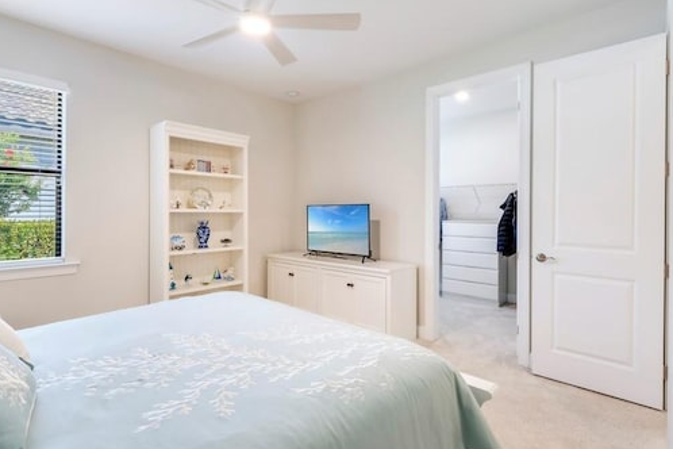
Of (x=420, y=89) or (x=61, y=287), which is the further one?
(x=420, y=89)

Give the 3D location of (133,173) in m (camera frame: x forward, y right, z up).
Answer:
(3.32, -1.82, 0.46)

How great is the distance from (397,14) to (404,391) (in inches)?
96.2

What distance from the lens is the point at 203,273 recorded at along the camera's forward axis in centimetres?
388

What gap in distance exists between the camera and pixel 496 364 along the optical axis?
9.99ft

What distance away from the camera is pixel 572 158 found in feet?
8.62

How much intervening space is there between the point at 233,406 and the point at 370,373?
1.55 feet

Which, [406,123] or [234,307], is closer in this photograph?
[234,307]

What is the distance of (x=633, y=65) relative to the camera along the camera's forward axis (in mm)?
2375

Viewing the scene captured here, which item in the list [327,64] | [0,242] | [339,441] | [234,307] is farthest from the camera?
[327,64]

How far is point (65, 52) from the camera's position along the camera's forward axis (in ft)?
9.49

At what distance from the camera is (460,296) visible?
17.9 ft

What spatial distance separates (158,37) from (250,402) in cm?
295

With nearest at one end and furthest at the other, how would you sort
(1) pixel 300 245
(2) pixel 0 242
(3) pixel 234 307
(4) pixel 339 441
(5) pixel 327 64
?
(4) pixel 339 441 < (3) pixel 234 307 < (2) pixel 0 242 < (5) pixel 327 64 < (1) pixel 300 245

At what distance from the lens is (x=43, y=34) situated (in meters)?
2.79

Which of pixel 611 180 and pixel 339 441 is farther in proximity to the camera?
pixel 611 180

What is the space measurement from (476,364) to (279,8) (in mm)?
3049

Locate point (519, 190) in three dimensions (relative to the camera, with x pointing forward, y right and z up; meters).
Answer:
(2.94, 1.43, 0.27)

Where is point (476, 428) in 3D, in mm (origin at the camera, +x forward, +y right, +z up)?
(1457, 528, -768)

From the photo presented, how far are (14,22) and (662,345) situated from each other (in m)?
4.88

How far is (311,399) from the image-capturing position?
1149 mm

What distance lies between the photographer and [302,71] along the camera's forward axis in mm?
3630

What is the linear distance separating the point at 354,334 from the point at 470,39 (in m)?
2.58
